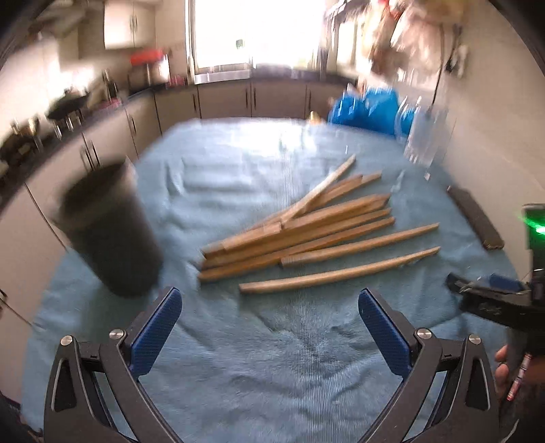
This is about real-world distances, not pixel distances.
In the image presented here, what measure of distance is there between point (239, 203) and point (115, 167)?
15.0 cm

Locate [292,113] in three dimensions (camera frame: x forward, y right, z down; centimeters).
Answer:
(127.4, 15.1, -78.0)

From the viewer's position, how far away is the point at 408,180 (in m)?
0.32

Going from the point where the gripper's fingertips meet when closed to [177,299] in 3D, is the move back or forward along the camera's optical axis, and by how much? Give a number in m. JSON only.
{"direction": "back", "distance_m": 0.024}

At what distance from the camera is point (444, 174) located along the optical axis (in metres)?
0.36

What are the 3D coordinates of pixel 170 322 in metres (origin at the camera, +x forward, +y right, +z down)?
(0.093, -0.053, 0.050)

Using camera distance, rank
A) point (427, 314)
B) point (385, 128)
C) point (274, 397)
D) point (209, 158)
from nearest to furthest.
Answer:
point (274, 397)
point (427, 314)
point (209, 158)
point (385, 128)

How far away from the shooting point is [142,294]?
0.16 metres

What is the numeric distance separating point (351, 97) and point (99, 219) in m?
0.87

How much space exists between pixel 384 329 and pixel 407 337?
0.051 ft

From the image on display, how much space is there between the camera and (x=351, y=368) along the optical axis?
0.12 m

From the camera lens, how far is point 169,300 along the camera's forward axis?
96mm

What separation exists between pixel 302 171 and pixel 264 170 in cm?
5.7

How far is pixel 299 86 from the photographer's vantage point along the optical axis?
1.13 metres

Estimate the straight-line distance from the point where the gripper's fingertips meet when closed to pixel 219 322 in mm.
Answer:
57

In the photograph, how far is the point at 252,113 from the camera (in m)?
1.28

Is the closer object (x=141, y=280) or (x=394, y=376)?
(x=394, y=376)

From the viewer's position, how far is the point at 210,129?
45.5 centimetres

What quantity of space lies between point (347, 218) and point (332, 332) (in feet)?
0.44

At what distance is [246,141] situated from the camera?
1.281 feet

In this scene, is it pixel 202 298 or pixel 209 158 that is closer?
pixel 202 298

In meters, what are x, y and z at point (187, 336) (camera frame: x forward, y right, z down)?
(0.136, -0.064, 0.083)

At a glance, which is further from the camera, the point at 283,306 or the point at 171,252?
the point at 171,252

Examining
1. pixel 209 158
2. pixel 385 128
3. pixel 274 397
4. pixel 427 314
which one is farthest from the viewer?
pixel 385 128

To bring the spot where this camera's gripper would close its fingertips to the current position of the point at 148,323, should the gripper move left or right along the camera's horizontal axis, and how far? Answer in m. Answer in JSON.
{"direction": "left", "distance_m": 0.054}

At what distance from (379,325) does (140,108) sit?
1540mm

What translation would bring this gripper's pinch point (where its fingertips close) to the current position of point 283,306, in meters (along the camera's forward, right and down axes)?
(0.029, 0.011, 0.028)
